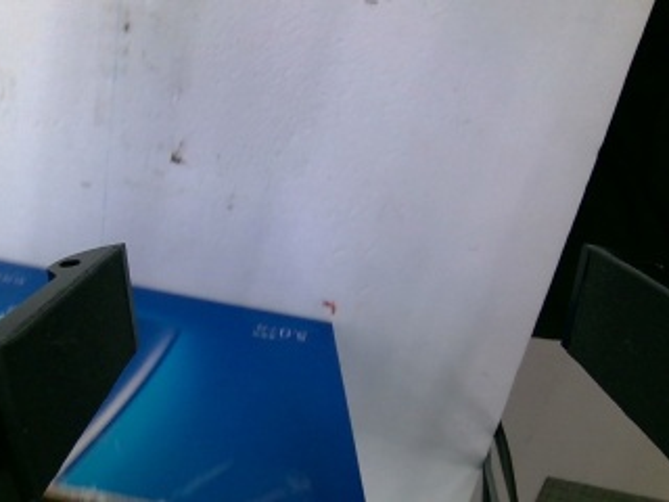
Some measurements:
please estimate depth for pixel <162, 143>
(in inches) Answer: 10.5 in.
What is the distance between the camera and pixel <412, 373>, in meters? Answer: 0.331 m.
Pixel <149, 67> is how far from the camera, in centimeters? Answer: 25.4 cm.
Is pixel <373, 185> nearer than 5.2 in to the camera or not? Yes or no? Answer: No.
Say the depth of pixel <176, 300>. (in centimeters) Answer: 28.4 cm.
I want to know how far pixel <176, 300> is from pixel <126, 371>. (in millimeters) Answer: 88 mm.
